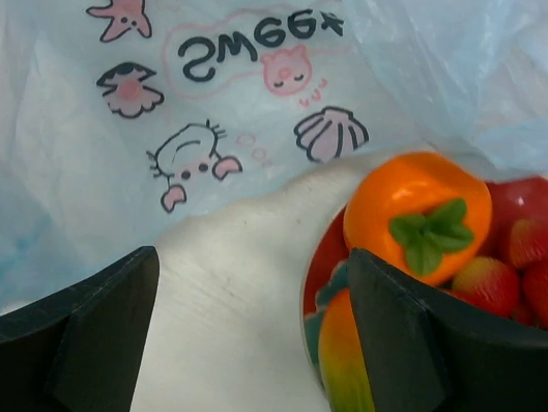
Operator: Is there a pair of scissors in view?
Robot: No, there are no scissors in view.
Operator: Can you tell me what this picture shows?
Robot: Two dark gripper fingers reach over a pale surface toward a container of colorful fruit-like items, next to a translucent plastic sheet or bag printed with cartoon sea creatures.
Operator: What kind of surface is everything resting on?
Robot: Everything rests on a plain, pale, whitish surface.
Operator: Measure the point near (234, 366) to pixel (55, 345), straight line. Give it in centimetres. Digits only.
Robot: 24.6
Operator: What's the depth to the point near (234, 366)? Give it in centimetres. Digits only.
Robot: 30.3
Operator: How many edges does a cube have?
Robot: A cube has twelve edges.
